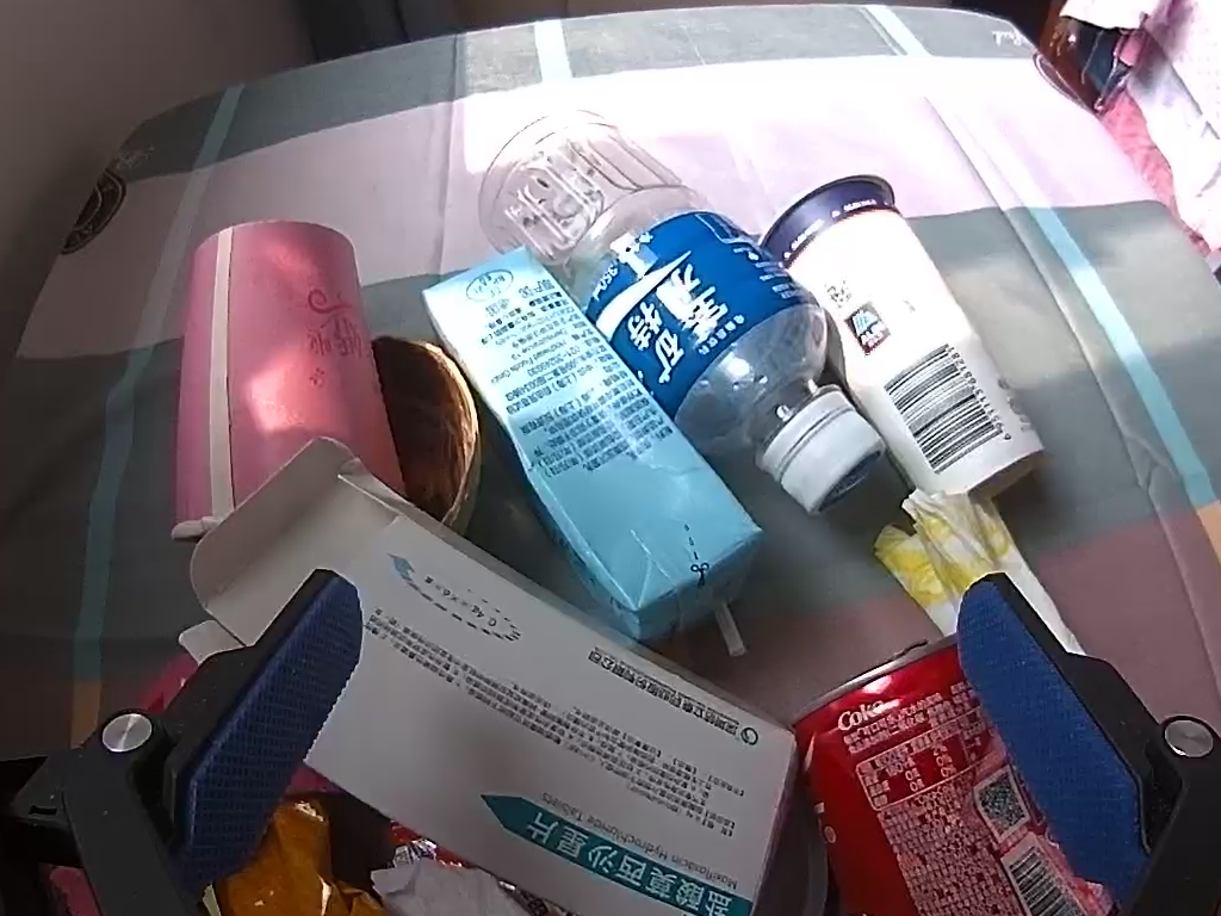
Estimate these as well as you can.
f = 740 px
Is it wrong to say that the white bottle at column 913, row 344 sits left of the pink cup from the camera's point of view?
Yes

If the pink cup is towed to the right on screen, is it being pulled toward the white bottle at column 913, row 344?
Yes

